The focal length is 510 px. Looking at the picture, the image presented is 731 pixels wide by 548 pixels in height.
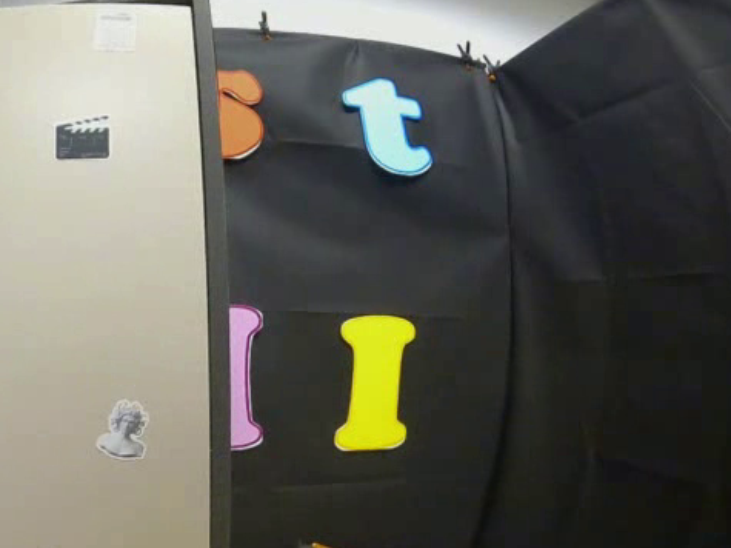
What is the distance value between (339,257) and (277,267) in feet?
0.476

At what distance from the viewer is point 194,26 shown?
440 mm

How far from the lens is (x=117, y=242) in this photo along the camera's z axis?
1.172 feet

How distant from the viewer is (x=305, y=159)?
1162 mm

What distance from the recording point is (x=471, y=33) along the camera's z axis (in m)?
1.608

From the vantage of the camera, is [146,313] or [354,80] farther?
[354,80]

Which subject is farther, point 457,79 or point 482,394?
point 457,79

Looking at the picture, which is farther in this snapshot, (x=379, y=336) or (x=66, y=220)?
(x=379, y=336)

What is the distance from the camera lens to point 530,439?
1.048 metres

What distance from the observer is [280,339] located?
40.54 inches

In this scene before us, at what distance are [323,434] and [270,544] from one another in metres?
0.304

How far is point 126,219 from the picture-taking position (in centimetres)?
36.4

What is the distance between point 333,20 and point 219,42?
396 millimetres

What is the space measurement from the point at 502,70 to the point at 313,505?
4.929ft

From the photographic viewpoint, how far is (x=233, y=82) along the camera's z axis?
1173mm

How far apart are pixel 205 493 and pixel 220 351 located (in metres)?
0.140

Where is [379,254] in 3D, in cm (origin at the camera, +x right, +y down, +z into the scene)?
(3.4, -5.0, 115.8)

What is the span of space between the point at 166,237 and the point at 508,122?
1276 millimetres

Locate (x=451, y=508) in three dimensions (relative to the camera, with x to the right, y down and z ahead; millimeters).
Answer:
(259, 612, 1077)

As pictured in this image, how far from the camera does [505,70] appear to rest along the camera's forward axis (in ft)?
4.685

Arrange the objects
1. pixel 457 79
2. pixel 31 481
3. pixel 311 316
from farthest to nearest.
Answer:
pixel 457 79, pixel 311 316, pixel 31 481

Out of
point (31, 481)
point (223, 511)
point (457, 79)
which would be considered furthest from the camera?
point (457, 79)

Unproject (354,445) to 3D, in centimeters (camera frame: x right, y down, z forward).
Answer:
(-0.5, 41.7, 102.6)
